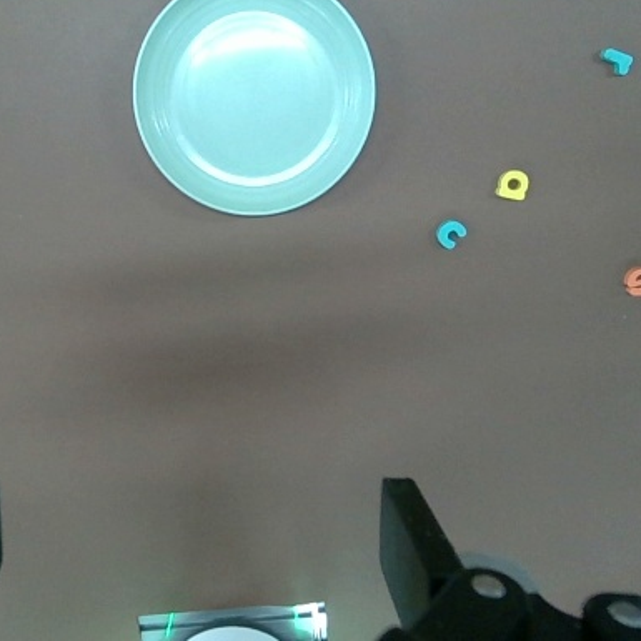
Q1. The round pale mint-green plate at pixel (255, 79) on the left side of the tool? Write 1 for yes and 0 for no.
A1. 0

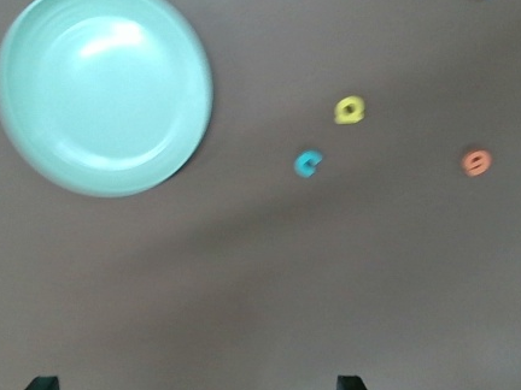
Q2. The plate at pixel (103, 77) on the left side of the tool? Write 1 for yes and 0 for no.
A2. 1

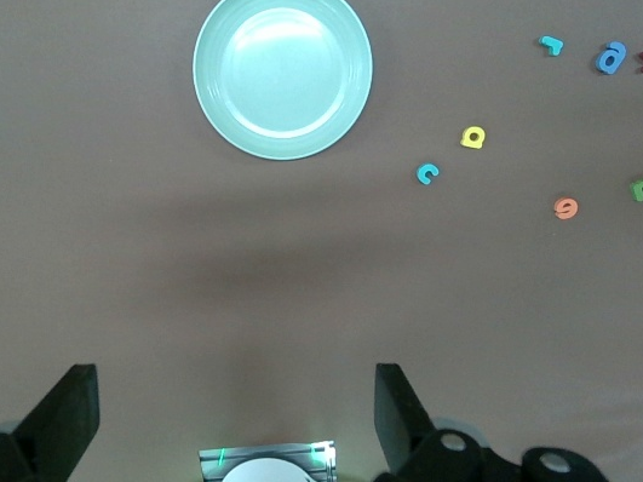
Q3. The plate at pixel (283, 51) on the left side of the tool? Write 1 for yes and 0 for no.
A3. 0

